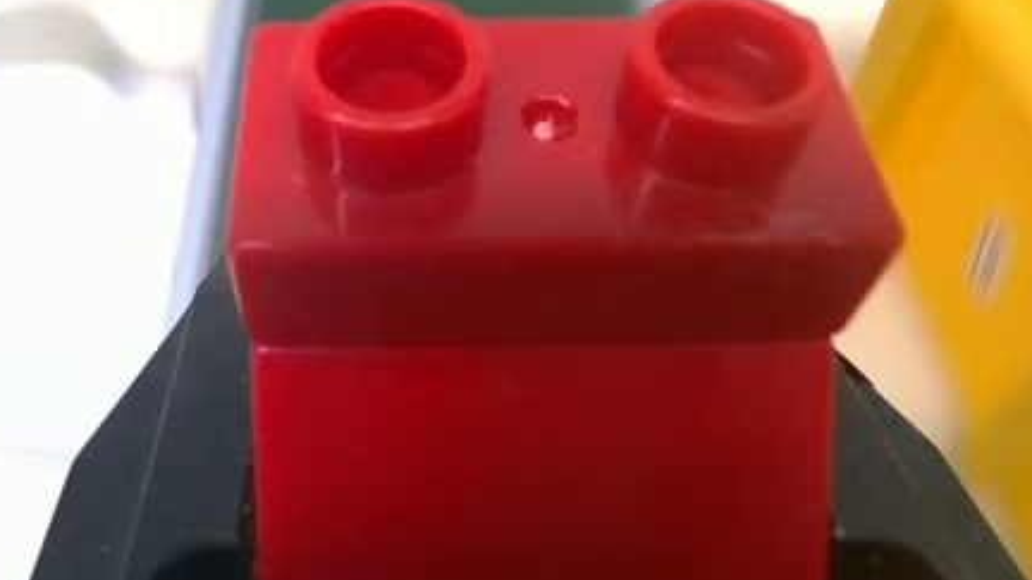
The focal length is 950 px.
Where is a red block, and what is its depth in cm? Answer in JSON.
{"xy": [447, 507], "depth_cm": 5.9}
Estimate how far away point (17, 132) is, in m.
0.261
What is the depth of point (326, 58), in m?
0.064
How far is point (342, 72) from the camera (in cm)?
6.5
